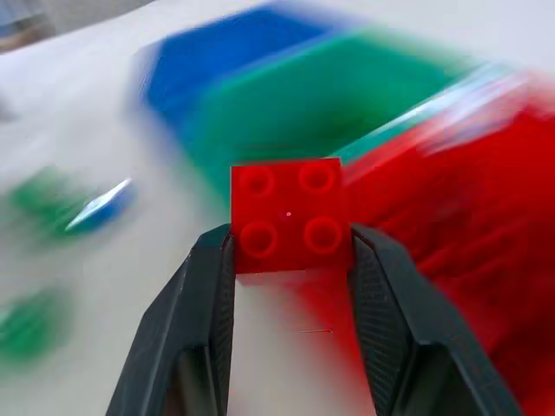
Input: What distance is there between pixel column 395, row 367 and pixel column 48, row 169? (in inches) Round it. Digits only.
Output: 14
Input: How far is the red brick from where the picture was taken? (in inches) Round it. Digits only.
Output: 4
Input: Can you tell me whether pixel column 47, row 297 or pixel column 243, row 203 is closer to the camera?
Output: pixel column 243, row 203
